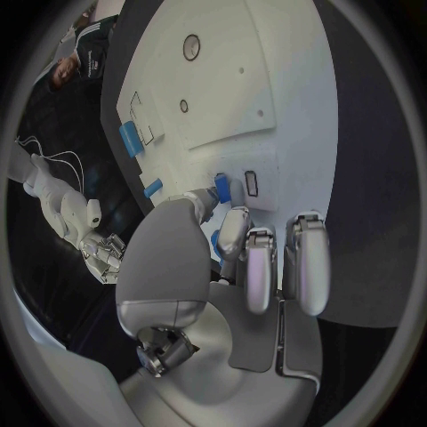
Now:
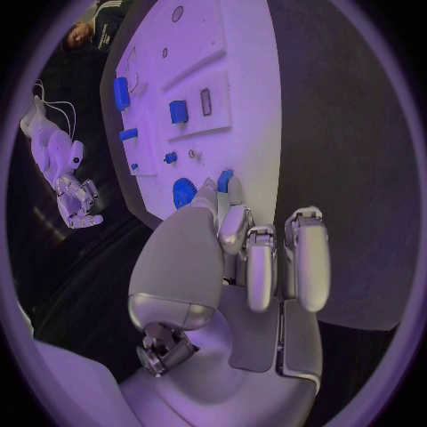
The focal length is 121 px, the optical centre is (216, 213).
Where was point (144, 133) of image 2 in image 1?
[170, 185]
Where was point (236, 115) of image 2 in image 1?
[283, 199]
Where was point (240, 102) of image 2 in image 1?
[289, 189]
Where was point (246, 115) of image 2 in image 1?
[294, 201]
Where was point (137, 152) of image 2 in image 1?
[164, 199]
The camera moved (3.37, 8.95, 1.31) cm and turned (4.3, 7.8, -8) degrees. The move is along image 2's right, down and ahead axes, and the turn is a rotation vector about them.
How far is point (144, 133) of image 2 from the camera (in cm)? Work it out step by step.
Match in image 1: (170, 185)
Lens distortion: too large to triangulate
Depth ~ 19.9 cm
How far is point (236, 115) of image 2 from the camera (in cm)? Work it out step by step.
Match in image 1: (283, 199)
Lens distortion: too large to triangulate
Depth ~ 11.1 cm
